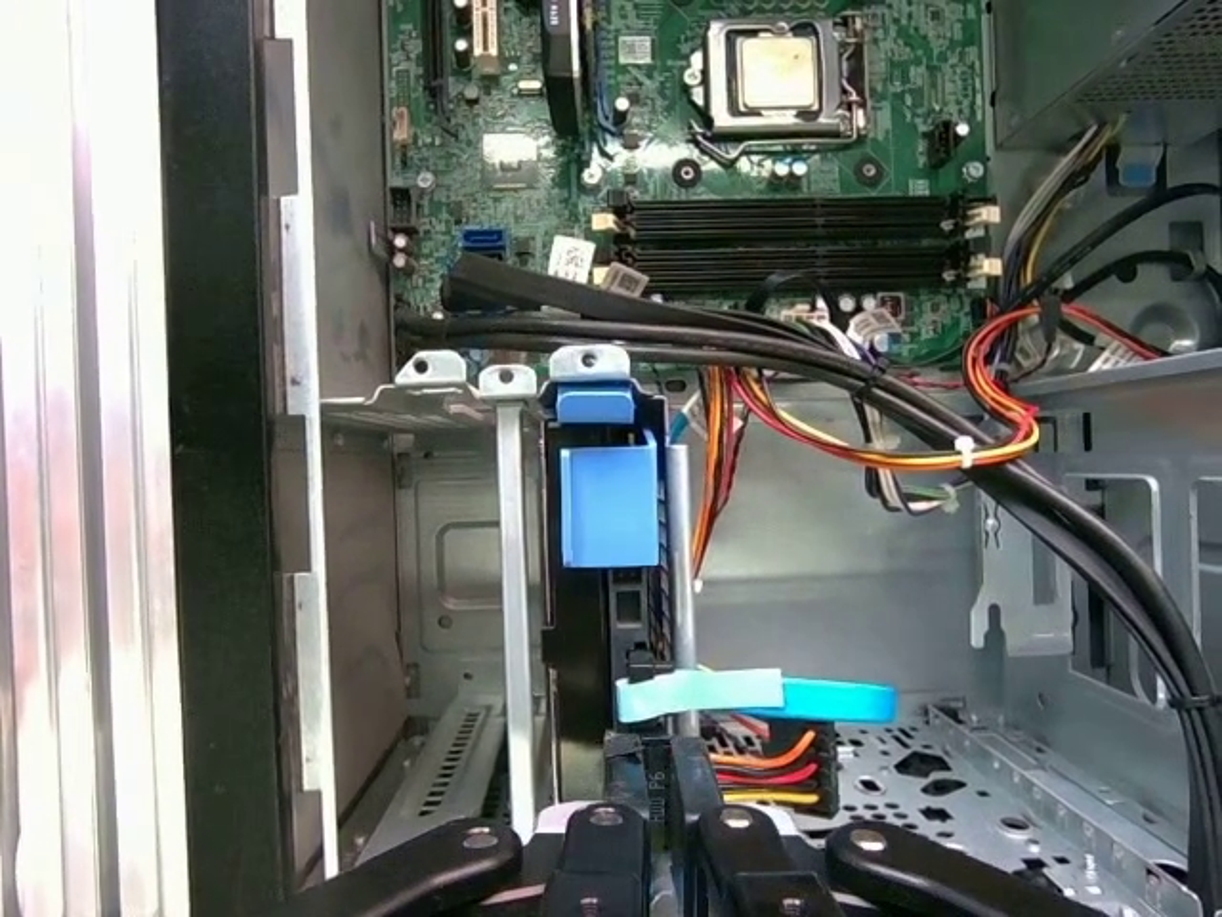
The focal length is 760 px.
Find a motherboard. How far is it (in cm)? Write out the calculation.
Position in the image: (718, 148)
Edge pixels: (390, 182), (988, 182)
Size in pixels = 988 - 390 = 598 px
Actual size ≈ 24.6 cm
Depth = focal length × actual size / size in pixels = 760 × 24.6 / 598 = 31.3 cm
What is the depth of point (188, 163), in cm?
14.6
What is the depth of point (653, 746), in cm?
16.8
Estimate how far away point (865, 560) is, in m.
0.327
